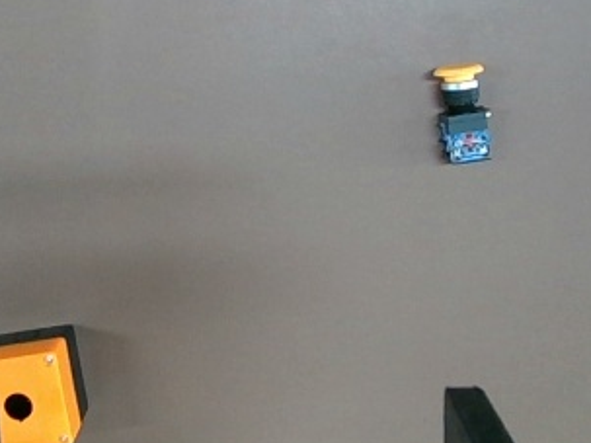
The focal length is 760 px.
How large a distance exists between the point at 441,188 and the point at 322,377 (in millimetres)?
190

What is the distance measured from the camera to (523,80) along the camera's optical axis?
62.1 cm

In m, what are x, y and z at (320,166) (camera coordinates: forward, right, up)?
(0.626, 0.021, 0.046)

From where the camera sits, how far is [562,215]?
64.7 centimetres

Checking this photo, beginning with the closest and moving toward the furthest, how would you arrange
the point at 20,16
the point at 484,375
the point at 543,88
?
the point at 20,16 < the point at 543,88 < the point at 484,375

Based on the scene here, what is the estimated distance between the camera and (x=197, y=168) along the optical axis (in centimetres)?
62.0

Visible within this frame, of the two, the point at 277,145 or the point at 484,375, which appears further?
the point at 484,375

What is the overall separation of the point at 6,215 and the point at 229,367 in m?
0.225

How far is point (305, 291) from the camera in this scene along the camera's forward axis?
0.648m

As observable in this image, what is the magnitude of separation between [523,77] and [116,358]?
414mm

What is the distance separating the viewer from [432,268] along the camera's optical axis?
650 mm

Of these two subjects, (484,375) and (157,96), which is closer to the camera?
(157,96)

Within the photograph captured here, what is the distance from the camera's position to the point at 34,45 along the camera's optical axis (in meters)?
0.591

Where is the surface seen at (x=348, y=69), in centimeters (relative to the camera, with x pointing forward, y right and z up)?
(61.0, 4.3, 12.5)

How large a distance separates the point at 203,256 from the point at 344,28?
0.221m

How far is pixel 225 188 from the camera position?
2.051 feet

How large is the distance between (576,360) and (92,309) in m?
0.416

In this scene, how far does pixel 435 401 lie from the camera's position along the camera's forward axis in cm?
67.6

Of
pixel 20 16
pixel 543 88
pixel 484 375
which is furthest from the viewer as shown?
pixel 484 375

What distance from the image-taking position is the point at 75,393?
61.6cm

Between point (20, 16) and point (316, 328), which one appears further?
point (316, 328)

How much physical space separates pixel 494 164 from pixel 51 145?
0.367m

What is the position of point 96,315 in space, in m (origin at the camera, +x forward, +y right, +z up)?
(0.642, -0.167, -0.077)
